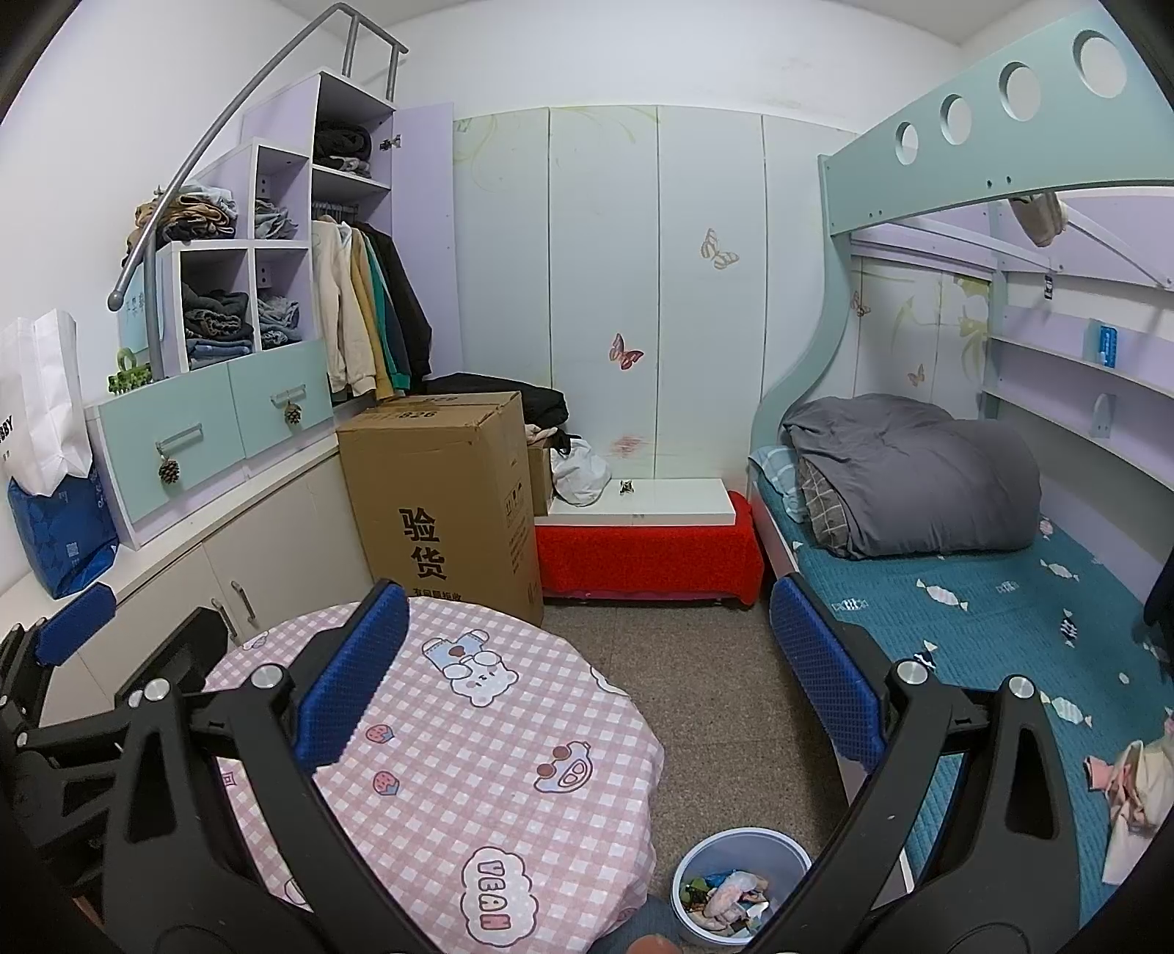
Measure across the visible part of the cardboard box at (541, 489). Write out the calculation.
True size ~ 23.8 cm
Opposite edges: (538, 444), (544, 515)
Apparent size = sqrt((544 - 538)**2 + (515 - 444)**2) = 71 px
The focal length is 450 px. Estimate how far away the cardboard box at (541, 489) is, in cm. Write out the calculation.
Distance from the camera = focal length * true size / apparent size = 450 * 23.8 / 71 = 150.8 cm
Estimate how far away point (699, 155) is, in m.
1.342
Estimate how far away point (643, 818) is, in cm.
28.8
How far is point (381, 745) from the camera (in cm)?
35.3
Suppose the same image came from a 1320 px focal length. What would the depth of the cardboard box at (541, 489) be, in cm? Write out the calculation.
Distance from the camera = focal length * true size / apparent size = 1320 * 23.8 / 71 = 442.5 cm
